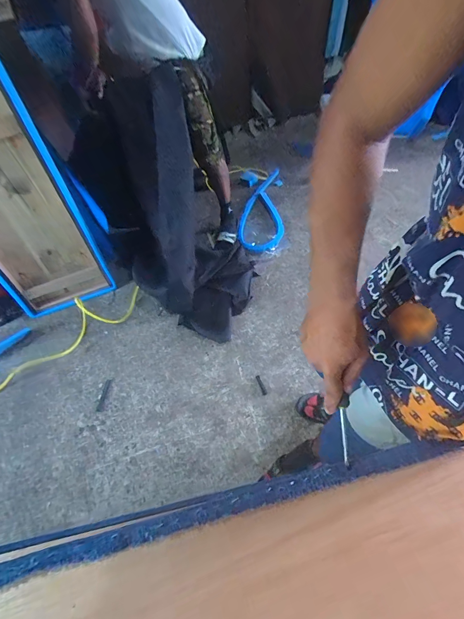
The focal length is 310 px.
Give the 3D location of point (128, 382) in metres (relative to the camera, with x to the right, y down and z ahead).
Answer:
(-0.428, 0.302, 1.265)

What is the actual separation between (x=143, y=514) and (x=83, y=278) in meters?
1.235

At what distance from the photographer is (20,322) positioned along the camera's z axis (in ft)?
5.096

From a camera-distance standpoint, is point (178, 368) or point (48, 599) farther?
point (178, 368)

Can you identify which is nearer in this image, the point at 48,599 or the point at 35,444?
the point at 48,599

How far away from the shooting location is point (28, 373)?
4.346 ft

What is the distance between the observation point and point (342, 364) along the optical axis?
0.383 meters

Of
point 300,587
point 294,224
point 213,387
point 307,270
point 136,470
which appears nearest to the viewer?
point 300,587

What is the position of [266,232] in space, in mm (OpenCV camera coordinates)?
(199, -447, 1781)

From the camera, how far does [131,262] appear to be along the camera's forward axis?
1.750 metres

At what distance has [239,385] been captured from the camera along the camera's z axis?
1.224 m

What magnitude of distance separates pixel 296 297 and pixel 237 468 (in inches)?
30.74

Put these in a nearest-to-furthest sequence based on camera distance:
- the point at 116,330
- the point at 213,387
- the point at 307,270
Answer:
the point at 213,387
the point at 116,330
the point at 307,270

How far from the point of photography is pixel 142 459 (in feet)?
3.564

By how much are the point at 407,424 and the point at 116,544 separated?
44.7 centimetres

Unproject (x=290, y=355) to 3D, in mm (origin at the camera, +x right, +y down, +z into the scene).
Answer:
(245, 191, 1277)

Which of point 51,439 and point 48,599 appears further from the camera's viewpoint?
point 51,439

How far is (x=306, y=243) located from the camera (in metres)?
1.662

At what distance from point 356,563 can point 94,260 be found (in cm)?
153.6

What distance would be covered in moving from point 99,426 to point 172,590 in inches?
35.95

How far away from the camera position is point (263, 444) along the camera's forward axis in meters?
1.087

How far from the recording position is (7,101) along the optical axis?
102.9 centimetres

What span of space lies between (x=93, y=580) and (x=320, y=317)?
0.432 metres
